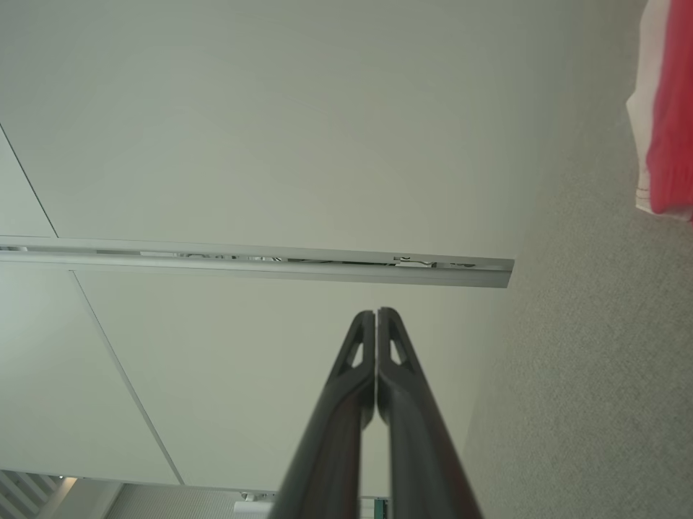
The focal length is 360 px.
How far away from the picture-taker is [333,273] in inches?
30.77

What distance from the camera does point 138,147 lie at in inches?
26.76

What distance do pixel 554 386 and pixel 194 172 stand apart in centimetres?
66.9

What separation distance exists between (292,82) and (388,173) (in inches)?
8.62

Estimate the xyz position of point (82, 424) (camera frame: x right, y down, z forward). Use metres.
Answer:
(-0.746, 0.468, 1.002)

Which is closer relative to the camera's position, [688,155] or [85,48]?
[688,155]

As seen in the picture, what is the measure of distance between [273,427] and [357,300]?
1.722ft

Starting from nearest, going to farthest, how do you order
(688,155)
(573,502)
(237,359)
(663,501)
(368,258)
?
(688,155) < (663,501) < (573,502) < (368,258) < (237,359)

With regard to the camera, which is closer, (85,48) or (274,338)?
(85,48)

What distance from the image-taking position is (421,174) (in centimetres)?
66.7

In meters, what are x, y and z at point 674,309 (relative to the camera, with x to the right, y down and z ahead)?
(0.162, 0.024, 0.158)

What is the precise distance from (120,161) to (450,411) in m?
0.962

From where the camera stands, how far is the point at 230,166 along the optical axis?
2.241ft

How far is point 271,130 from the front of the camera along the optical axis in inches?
25.65

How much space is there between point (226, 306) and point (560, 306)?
0.732 m

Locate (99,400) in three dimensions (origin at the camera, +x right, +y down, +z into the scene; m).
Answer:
(-0.654, 0.374, 0.946)

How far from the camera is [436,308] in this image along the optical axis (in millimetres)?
797

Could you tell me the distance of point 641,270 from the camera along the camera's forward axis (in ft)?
0.600

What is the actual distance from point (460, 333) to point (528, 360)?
528mm

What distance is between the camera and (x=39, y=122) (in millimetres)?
679

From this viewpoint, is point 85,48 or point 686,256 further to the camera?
point 85,48

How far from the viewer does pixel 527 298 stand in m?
0.335

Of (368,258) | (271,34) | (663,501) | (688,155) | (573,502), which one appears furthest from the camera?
(368,258)
